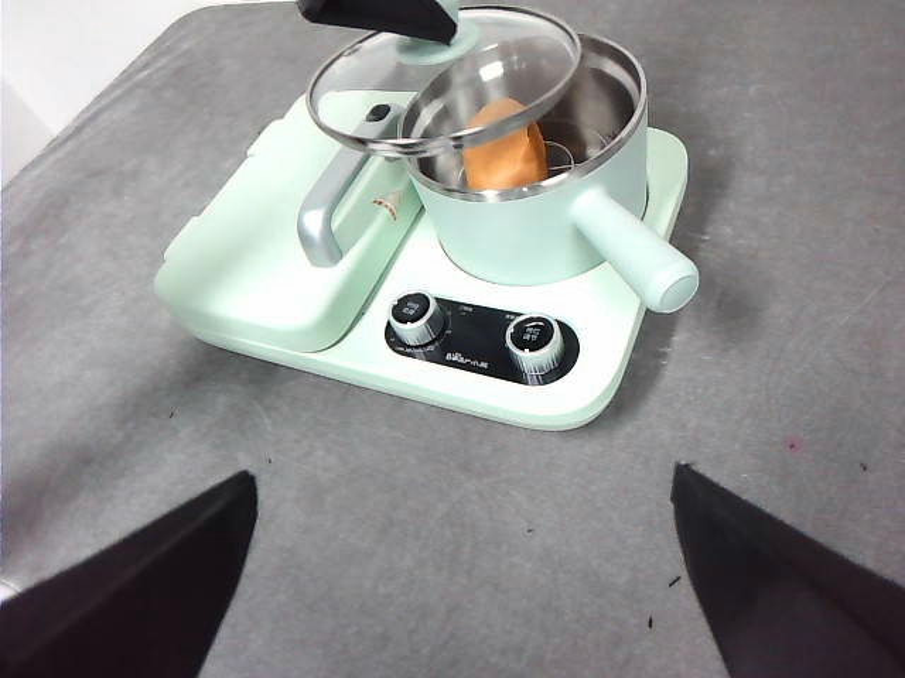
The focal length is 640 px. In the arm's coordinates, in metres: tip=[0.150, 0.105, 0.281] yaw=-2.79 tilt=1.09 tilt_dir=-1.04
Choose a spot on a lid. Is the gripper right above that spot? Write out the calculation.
Lid: pixel (473, 78)
Spot straight below the gripper: below the picture
Offset right in the picture ≈ -0.028 m
Offset up in the picture ≈ 0.334 m
Picture right, in the arm's axes = (cos(yaw), sin(yaw)) = (cos(-2.79), sin(-2.79)) = (-0.939, -0.344)
Picture up, in the arm's axes = (-sin(yaw), cos(yaw)) = (0.344, -0.939)
Move = offset right × picture right + offset up × picture up = -0.028 × (-0.939, -0.344) + 0.334 × (0.344, -0.939) = (0.141, -0.304) m
Target = tip + move = (0.150, 0.105) + (0.141, -0.304) = (0.291, -0.199) m
Distance to move = √(0.141² + (-0.304)²) = 0.335 m
Lined up (within 0.02 m)? 0.335 ≥ 0.02, so no
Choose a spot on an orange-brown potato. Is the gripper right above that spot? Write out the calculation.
Orange-brown potato: pixel (511, 161)
Spot straight below the gripper: below the picture
Offset right in the picture ≈ -0.012 m
Offset up in the picture ≈ 0.277 m
Picture right, in the arm's axes = (cos(yaw), sin(yaw)) = (cos(-2.79), sin(-2.79)) = (-0.939, -0.344)
Picture up, in the arm's axes = (-sin(yaw), cos(yaw)) = (0.344, -0.939)
Move = offset right × picture right + offset up × picture up = -0.012 × (-0.939, -0.344) + 0.277 × (0.344, -0.939) = (0.107, -0.256) m
Target = tip + move = (0.150, 0.105) + (0.107, -0.256) = (0.257, -0.151) m
Distance to move = √(0.107² + (-0.256)²) = 0.277 m
Lined up (within 0.02 m)? 0.277 ≥ 0.02, so no
